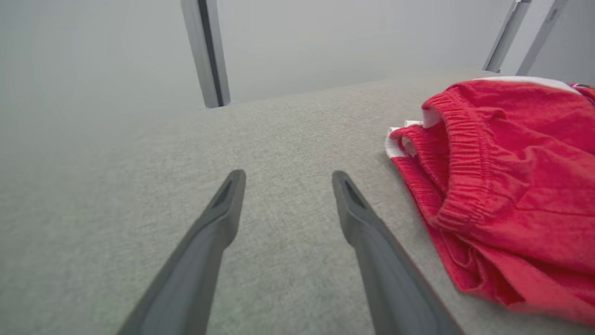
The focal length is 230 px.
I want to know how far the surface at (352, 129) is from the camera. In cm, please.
22.6 centimetres
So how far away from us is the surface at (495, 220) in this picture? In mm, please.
109 millimetres
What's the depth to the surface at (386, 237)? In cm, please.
7.0 centimetres
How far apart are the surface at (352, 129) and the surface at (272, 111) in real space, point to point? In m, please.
0.095 metres
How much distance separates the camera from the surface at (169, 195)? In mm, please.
163 millimetres
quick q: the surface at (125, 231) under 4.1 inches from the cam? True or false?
false
